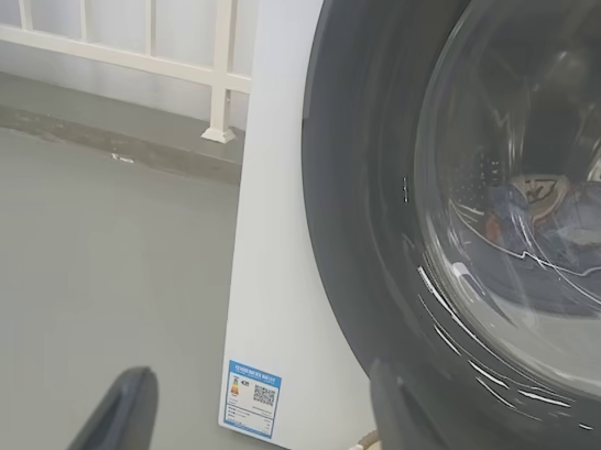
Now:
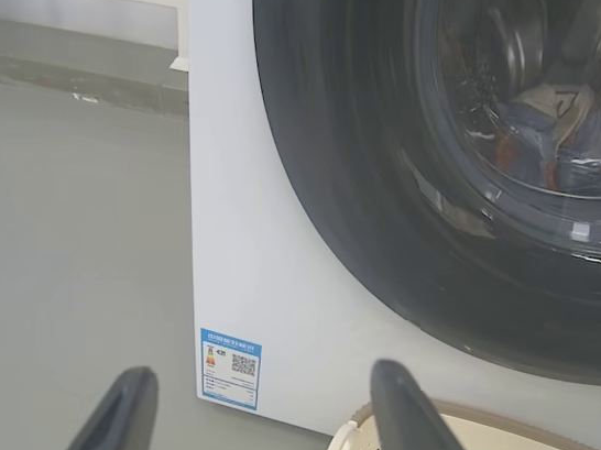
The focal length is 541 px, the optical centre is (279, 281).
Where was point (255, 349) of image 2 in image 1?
[276, 381]
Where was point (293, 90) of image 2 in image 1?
[328, 166]
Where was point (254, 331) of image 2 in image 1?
[276, 365]
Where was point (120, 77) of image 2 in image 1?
[155, 141]
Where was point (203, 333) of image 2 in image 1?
[230, 365]
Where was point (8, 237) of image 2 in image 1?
[47, 276]
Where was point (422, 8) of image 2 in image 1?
[429, 110]
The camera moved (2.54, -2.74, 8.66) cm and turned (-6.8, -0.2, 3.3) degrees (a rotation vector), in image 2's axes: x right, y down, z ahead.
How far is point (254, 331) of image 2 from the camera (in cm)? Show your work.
Match in image 1: (276, 365)
Lens distortion: small
Corrected for the turn = (276, 365) rotated by (6.8, 0.2, -3.3) degrees = (281, 300)
Shift in y = 300 - 331 = -31 px
Pixels from centre = 300 - 281 = 19 px
Depth = (focal length × move down - pixels from centre × move ahead) / shift = (541 × (-2.74) - 19 × 8.66) / (-31) = (-1482.34 - 164.54) / (-31) = -1646.88 / (-31) = 53.1 cm
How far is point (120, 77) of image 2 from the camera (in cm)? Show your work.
Match in image 1: (155, 141)
Lens distortion: small
Corrected for the turn = (155, 141) rotated by (6.8, 0.2, -3.3) degrees = (142, 78)
Shift in x = 142 - 120 = 22 px
Pixels from centre = 142 - 279 = -137 px
Depth = (focal length × move right - pixels from centre × move ahead) / shift = (541 × 2.54 - (-137) × 8.66) / 22 = (1374.14 - (-1186.42)) / 22 = 2560.56 / 22 = 116.4 cm
